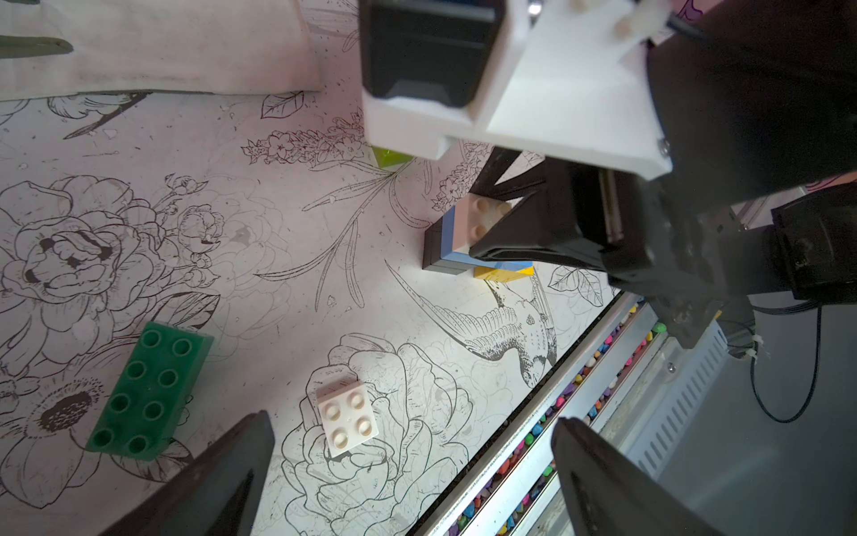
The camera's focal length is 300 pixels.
A curtain drawn across the picture starting from the right side would cover which first, the dark green brick at pixel x=148, y=391 or the loose white brick at pixel x=348, y=416?

the loose white brick

A box must be placed so both the loose white brick at pixel x=348, y=416 and the dark green brick at pixel x=148, y=391 are to its right in the image. Which one should it sit just beside, the dark green brick at pixel x=148, y=391 or the loose white brick at pixel x=348, y=416?

the dark green brick

